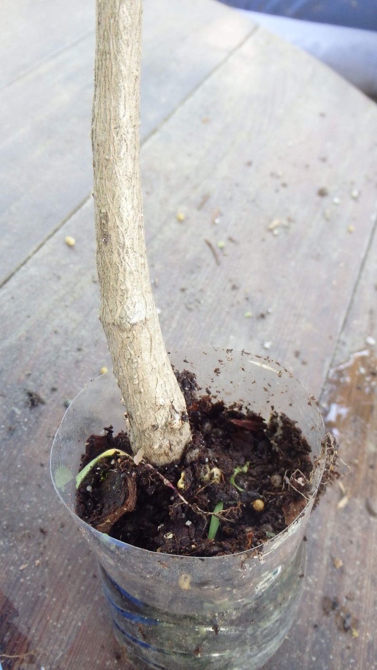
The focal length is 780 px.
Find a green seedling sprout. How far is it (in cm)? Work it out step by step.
Position in the image: (94, 463)
Endpoints: (76, 479), (117, 449)
Apparent size = √((117 − 76)² + (479 − 449)²) = 51 px
True size ≈ 1.8 cm
Distance = focal length × true size ÷ apparent size = 780 × 1.8 ÷ 51 = 27.5 cm
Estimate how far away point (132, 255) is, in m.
0.233
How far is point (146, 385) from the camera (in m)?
0.254
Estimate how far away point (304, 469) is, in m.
0.277
